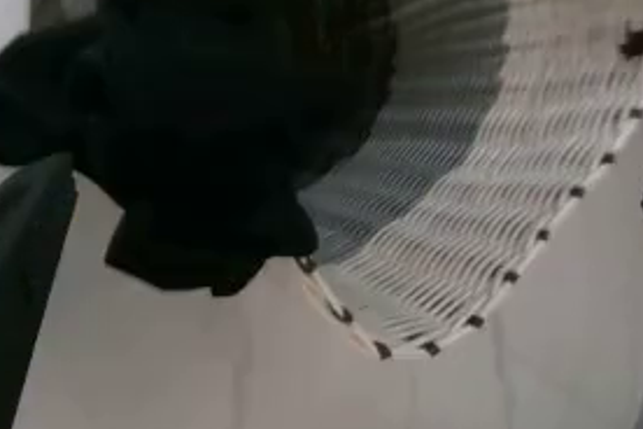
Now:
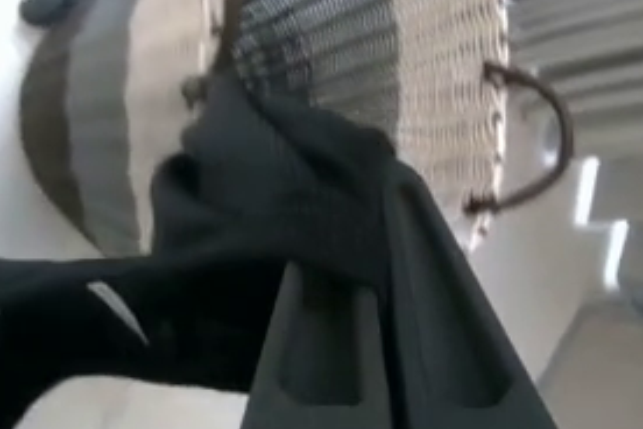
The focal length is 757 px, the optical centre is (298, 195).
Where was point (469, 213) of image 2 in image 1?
[631, 56]
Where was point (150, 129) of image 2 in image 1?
hidden
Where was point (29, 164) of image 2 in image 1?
hidden
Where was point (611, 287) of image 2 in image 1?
out of view
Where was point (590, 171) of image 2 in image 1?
out of view
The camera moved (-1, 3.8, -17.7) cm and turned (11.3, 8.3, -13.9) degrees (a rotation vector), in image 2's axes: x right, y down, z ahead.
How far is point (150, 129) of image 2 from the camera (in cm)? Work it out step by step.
Match in image 1: hidden, so can't triangulate
Depth ~ 61.5 cm
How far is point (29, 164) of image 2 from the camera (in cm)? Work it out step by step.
Match in image 1: hidden, so can't triangulate
Depth ~ 90.3 cm
